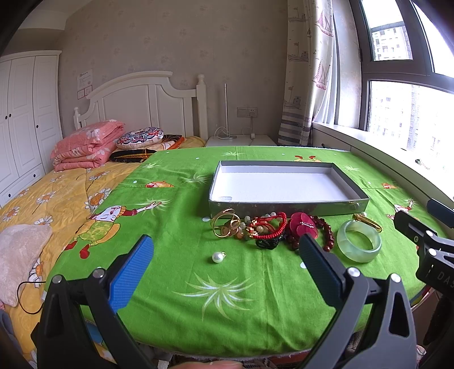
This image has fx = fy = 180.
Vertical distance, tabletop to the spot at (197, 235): 0.0 cm.
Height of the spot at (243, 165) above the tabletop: 2.1 cm.
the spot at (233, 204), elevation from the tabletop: 2.9 cm.
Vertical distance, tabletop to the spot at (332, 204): 2.5 cm.
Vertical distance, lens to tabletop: 17.8 cm.
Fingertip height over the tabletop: 8.4 cm.
